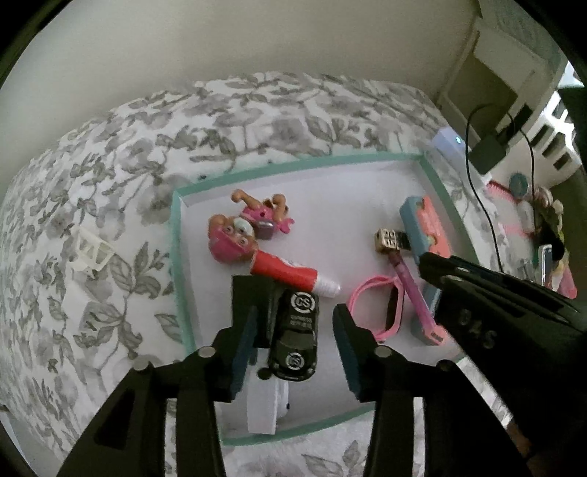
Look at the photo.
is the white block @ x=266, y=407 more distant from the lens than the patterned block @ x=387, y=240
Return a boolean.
False
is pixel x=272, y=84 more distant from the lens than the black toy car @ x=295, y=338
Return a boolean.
True
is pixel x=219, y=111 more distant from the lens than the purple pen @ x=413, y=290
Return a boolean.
True
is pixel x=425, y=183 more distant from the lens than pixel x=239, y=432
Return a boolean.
True
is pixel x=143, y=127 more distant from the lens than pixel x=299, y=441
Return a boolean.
True
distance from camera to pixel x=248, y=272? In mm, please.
196mm
